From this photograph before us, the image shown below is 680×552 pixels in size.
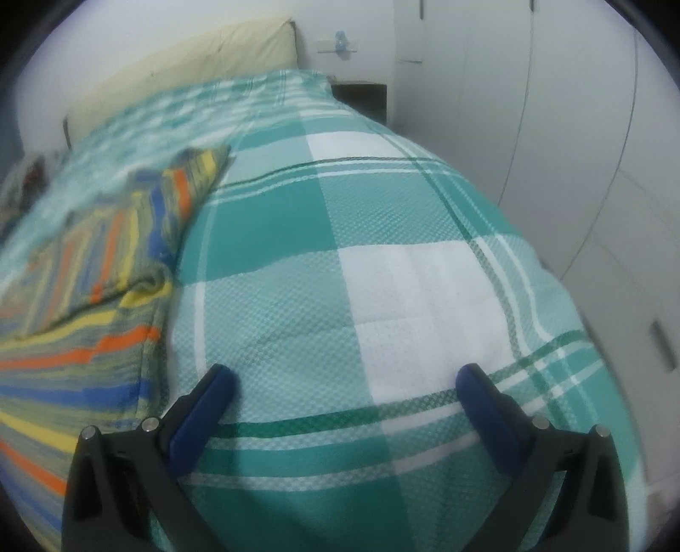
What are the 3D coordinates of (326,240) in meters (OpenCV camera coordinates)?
(-0.010, -0.027, 0.137)

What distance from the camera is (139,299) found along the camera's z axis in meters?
0.114

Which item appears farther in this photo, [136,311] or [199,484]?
[136,311]

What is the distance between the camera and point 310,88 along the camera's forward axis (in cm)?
75.7

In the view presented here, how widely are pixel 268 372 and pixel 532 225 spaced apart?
943 millimetres

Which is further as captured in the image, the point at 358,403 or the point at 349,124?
the point at 349,124

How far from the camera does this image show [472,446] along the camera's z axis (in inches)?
3.00

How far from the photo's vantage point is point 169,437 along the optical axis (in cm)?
5.4

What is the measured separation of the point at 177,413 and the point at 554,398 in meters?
0.147

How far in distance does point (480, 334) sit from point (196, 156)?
0.886ft

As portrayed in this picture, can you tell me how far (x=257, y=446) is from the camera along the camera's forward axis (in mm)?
79

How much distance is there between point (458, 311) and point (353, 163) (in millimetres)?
146

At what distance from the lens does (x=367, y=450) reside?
0.254ft

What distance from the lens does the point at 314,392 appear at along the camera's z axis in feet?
0.297

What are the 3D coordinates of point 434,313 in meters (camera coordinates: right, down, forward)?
(0.039, 0.010, 0.109)

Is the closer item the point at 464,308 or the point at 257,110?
the point at 464,308

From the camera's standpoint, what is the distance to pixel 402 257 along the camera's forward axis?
12.9cm

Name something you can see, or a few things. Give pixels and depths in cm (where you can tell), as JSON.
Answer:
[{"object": "dark nightstand", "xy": [361, 98], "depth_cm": 109.8}, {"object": "sweater", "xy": [76, 306]}]
